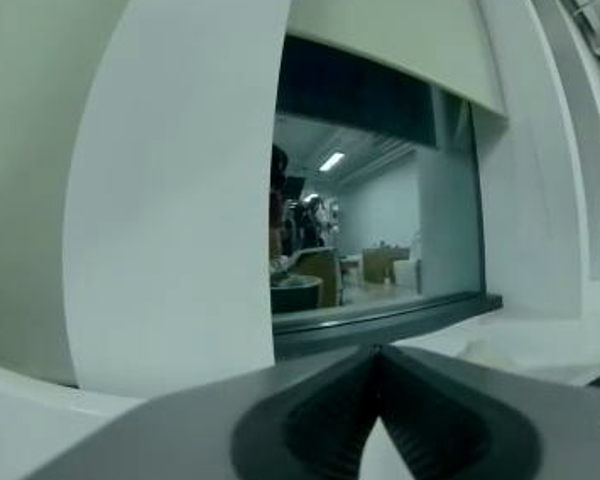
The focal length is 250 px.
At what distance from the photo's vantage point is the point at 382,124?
0.952 meters

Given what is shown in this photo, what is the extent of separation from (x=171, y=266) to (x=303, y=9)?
1.971 feet

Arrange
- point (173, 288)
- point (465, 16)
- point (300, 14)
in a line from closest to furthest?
point (173, 288)
point (300, 14)
point (465, 16)

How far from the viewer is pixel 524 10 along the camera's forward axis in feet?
1.745

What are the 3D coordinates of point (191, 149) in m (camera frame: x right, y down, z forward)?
(-0.115, -0.091, 0.262)

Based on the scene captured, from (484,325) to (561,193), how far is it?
536 millimetres

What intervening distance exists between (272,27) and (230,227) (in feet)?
0.861

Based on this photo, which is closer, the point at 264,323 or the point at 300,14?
the point at 264,323

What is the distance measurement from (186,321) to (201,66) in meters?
0.272

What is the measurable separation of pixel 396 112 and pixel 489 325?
3.056 feet

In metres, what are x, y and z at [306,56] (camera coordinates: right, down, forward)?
(-0.012, -0.676, 0.833)

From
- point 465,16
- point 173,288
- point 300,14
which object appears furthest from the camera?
point 465,16

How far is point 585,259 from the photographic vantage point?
0.505 meters

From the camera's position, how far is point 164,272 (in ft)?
0.831

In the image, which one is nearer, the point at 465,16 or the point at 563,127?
the point at 563,127

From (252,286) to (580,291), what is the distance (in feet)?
3.166

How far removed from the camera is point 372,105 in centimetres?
93.4

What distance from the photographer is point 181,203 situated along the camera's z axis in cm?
25.9

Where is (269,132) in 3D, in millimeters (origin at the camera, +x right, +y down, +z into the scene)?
(-38, -121, 284)

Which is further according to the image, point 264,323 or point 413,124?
point 413,124

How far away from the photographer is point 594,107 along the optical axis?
67.0 cm

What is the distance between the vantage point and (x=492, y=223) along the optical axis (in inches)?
32.56

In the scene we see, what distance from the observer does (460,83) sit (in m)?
0.615
